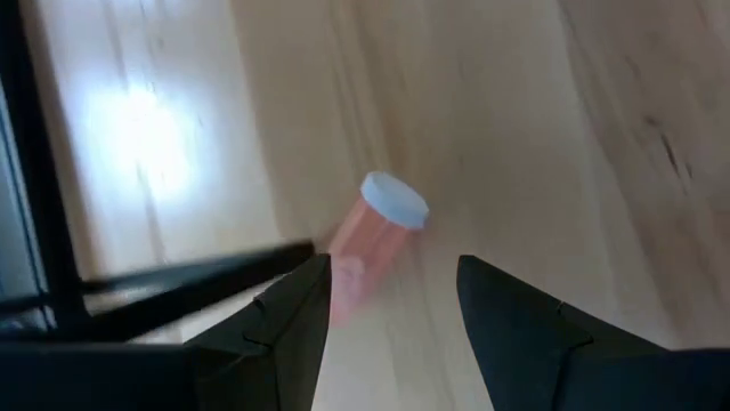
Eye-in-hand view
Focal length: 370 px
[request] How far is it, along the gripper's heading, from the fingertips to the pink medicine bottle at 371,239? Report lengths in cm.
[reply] About 4.2 centimeters along the axis.
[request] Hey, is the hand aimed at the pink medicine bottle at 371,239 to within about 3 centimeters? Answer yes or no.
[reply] yes
